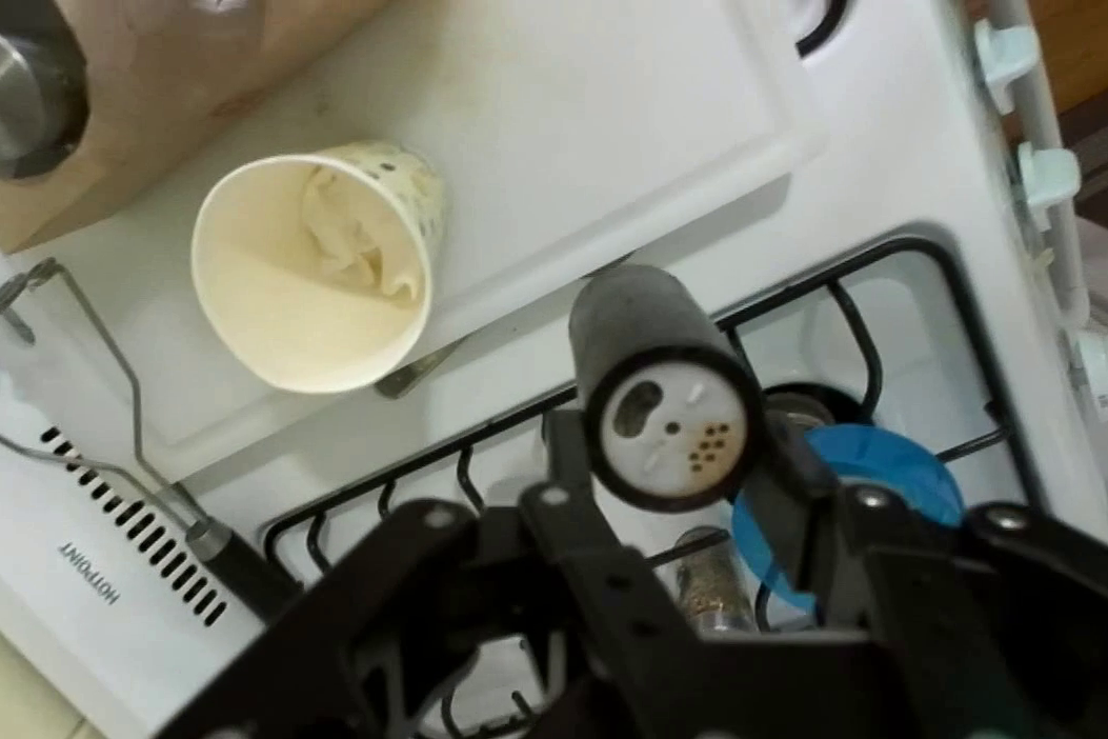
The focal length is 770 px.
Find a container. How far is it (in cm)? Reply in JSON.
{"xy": [643, 304], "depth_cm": 17.8}
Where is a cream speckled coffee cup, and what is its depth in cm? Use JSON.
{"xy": [276, 327], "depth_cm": 30.4}
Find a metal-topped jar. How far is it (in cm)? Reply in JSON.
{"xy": [3, 96], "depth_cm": 27.3}
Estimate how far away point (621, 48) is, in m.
0.330
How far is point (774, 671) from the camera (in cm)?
9.0
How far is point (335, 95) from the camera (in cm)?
34.9
